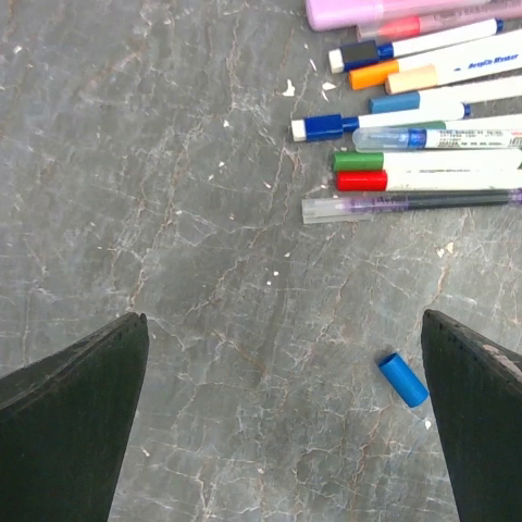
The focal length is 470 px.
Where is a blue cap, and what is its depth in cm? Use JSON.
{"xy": [401, 377], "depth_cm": 27.9}
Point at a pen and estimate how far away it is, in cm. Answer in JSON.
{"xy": [344, 209], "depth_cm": 28.9}
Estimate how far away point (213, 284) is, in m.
0.29
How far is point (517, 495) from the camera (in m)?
0.09
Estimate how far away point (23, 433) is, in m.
0.08
